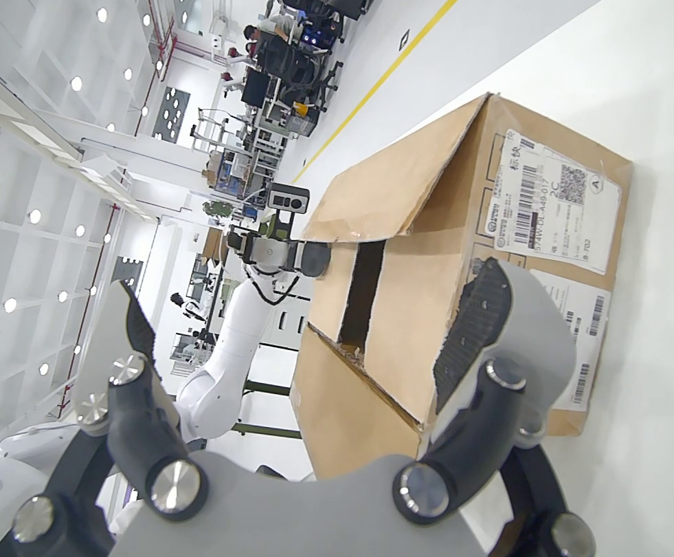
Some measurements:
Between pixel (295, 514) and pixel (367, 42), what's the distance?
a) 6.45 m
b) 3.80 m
b)
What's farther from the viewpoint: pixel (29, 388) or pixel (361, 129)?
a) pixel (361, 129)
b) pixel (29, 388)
b)
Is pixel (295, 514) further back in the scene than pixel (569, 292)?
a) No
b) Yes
a)
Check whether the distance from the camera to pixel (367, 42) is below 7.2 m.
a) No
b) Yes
b)
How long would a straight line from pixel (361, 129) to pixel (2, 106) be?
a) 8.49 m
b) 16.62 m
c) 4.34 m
c)
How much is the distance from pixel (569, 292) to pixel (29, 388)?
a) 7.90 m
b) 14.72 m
a)
